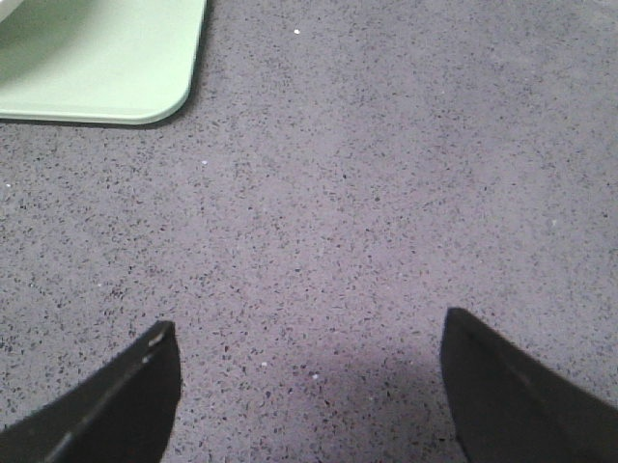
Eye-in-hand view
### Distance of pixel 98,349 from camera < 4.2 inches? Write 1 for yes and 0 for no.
0

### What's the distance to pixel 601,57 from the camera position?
Roughly 14.9 inches from the viewpoint.

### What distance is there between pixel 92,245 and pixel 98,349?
About 2.5 inches, straight-line.

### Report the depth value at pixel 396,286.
Close to 10.8 inches.

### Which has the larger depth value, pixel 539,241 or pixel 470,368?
The more distant is pixel 539,241.

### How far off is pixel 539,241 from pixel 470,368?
About 8.9 inches.

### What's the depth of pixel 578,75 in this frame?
Close to 14.4 inches.

